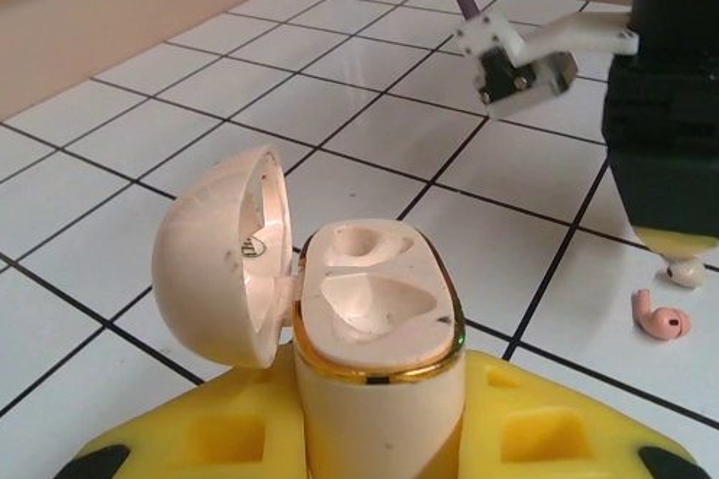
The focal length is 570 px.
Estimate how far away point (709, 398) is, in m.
0.257
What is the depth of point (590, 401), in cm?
7.1
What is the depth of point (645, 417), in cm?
25.2
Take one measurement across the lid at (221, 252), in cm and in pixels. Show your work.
Actual size ≈ 2.7 cm
Edges: (218, 164), (225, 364)
Apparent size = √((225 − 218)² + (364 − 164)²) = 200 px
